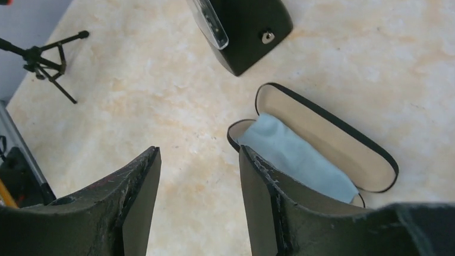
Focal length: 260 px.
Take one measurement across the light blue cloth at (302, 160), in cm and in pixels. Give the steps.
Actual size: about 13.3 cm
Edge pixels: (250, 125), (355, 195)
Apparent size = sqrt((355 - 250)^2 + (195 - 125)^2) = 126 px
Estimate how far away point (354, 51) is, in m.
0.30
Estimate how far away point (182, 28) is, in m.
0.45
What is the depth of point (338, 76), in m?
0.31
